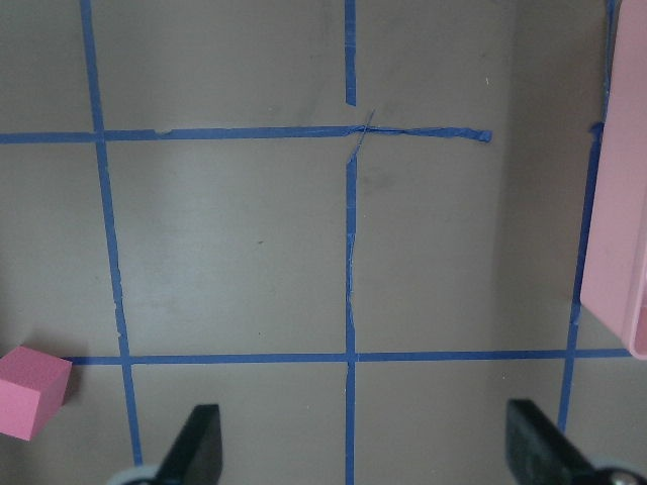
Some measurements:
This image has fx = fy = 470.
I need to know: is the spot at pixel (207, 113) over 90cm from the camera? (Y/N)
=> N
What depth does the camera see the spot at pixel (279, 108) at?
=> about 44.4cm
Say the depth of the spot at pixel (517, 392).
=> about 51.0cm
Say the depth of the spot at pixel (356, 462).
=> about 53.1cm
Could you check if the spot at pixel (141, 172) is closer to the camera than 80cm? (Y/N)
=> Y
